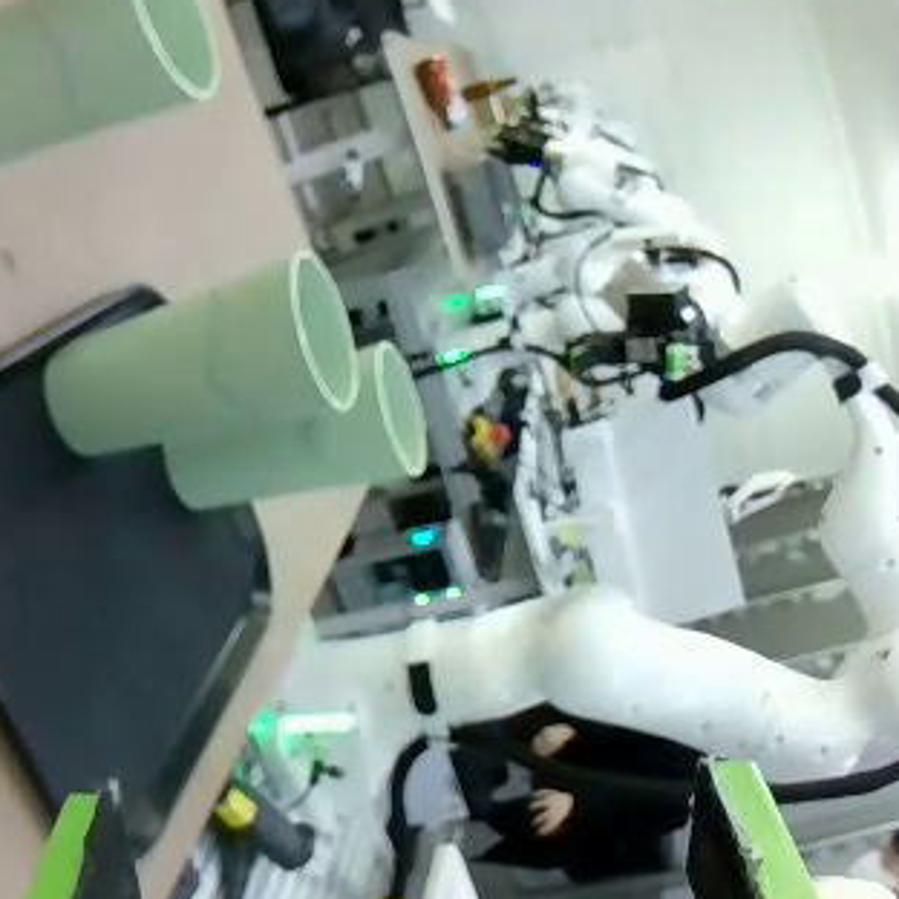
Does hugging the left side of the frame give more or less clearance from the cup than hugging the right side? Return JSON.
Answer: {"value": "less"}
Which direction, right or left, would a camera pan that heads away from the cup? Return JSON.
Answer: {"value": "right"}
